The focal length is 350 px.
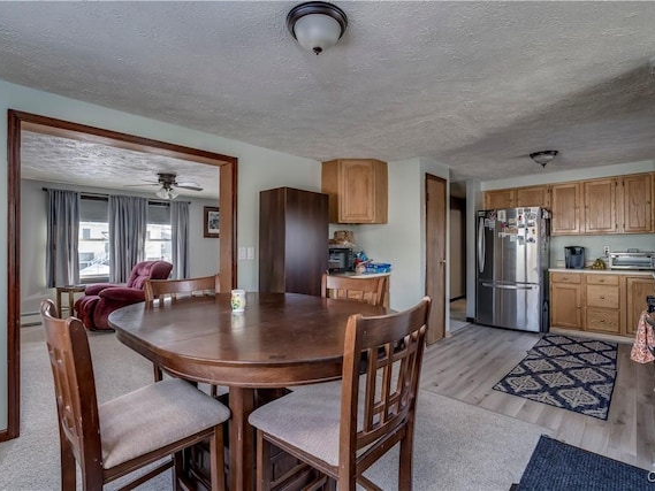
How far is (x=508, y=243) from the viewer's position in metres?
4.94

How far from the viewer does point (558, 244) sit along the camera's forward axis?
5.20 meters

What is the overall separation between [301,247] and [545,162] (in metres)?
2.91

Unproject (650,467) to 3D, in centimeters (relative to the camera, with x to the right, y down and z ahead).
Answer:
(174, 119, 187)

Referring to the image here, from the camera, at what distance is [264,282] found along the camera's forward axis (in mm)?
3508

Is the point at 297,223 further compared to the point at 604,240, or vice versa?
the point at 604,240

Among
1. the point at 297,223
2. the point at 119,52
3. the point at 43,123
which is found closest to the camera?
the point at 119,52

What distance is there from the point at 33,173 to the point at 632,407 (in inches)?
278

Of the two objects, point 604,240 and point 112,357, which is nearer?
point 112,357

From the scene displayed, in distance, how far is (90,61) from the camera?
1891 millimetres

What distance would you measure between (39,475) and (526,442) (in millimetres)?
2716

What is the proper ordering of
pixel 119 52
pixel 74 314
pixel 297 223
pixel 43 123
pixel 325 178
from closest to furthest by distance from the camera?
pixel 119 52 < pixel 43 123 < pixel 297 223 < pixel 325 178 < pixel 74 314

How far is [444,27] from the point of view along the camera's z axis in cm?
158

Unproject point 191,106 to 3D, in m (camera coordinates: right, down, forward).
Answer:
(-0.99, -1.01, 2.52)

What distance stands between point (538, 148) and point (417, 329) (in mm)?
3397

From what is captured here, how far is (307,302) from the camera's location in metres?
2.06

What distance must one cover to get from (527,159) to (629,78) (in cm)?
208

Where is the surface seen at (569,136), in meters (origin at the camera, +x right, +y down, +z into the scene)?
(2.26, -1.02, 3.26)

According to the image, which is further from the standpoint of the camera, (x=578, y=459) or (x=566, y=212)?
(x=566, y=212)

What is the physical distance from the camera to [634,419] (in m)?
2.39

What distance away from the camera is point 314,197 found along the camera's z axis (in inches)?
144

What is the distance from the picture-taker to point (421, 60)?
1.88 metres

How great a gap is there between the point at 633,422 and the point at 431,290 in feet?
7.12
